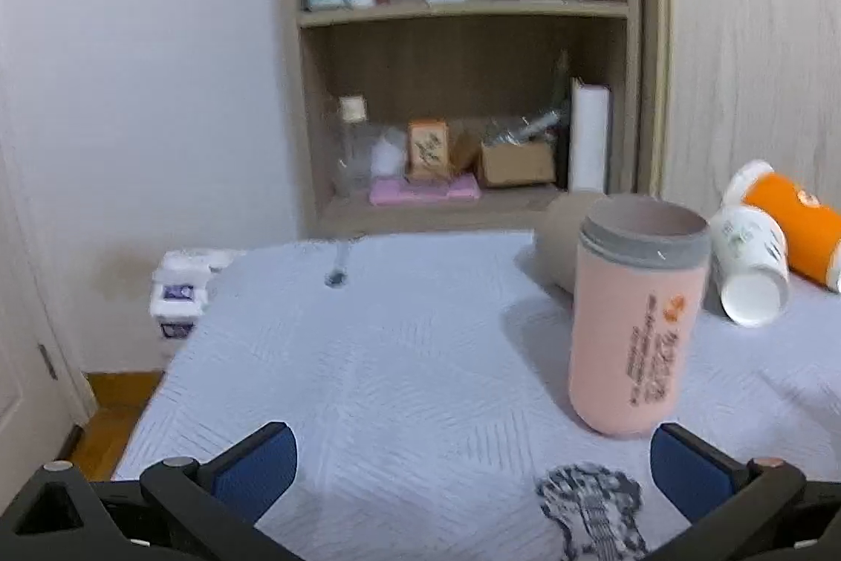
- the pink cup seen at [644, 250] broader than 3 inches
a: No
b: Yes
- a
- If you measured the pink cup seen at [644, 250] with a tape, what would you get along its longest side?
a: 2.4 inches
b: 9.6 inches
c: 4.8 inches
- c
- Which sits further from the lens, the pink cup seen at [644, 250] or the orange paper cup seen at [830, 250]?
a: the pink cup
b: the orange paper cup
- b
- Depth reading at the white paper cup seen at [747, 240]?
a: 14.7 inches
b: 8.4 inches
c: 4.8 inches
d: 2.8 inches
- a
